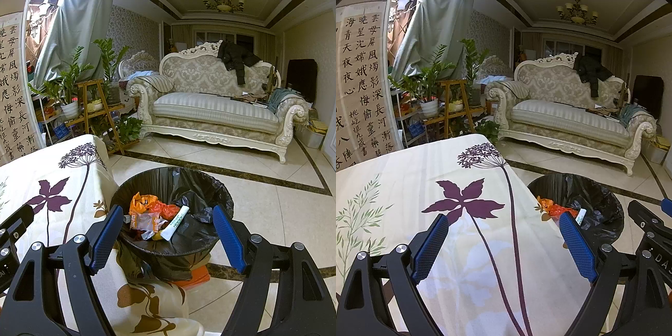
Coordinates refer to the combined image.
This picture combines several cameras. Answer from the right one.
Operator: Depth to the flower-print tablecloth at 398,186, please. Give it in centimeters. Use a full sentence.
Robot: The flower-print tablecloth at 398,186 appears at a camera distance of 28.7cm.
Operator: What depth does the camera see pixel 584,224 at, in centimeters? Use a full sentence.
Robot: Pixel 584,224 is at a depth of 34.8cm.
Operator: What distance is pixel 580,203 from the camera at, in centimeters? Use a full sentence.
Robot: As far as I can tell, pixel 580,203 is 43.3cm from the camera.
